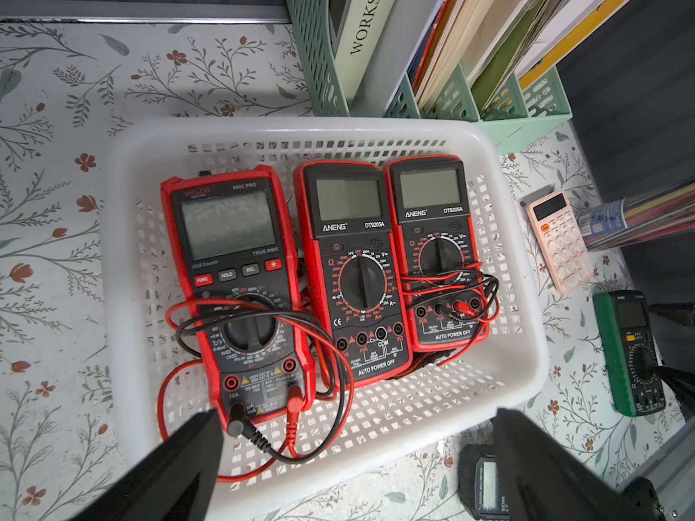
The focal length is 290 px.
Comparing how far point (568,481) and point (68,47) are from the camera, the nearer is point (568,481).
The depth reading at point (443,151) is 319 mm.
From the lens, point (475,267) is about 295 mm away.
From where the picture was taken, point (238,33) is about 361 mm away.
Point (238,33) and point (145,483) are 435 mm apart.
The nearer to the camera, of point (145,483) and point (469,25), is point (145,483).
